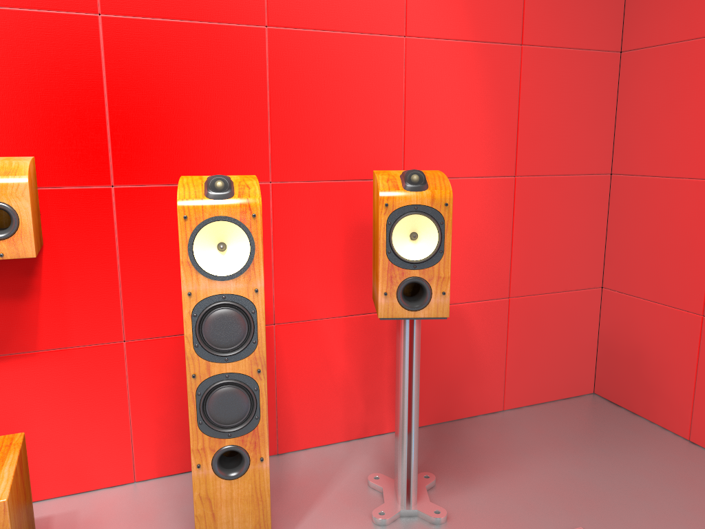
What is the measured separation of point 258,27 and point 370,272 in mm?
926

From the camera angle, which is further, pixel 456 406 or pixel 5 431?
pixel 456 406

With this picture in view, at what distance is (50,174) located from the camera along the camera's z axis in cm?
181

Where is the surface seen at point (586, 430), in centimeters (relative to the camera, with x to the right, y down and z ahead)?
(94, 67, 245)

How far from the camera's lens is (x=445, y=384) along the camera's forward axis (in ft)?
8.16

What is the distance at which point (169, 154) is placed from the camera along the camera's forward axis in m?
1.93

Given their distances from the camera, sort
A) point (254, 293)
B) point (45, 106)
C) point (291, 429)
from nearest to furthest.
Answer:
point (254, 293)
point (45, 106)
point (291, 429)

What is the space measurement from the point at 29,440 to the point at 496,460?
1.58 metres

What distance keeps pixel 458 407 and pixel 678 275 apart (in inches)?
39.3

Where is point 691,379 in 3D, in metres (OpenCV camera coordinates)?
(1.29, 0.44, 2.33)

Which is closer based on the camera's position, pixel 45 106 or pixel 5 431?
pixel 45 106

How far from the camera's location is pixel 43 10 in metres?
1.73

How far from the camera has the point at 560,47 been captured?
241cm

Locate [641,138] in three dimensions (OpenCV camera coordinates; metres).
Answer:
(1.17, -0.51, 2.46)

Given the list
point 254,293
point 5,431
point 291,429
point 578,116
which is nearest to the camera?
point 254,293

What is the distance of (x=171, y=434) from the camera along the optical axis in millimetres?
2090

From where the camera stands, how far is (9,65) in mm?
1723

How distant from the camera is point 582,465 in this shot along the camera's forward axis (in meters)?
2.18

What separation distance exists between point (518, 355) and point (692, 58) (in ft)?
4.31

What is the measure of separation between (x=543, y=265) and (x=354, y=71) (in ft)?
3.74

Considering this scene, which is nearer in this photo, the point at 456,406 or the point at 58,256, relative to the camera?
the point at 58,256

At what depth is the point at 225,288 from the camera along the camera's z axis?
153 cm

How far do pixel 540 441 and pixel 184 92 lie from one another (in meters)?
1.81
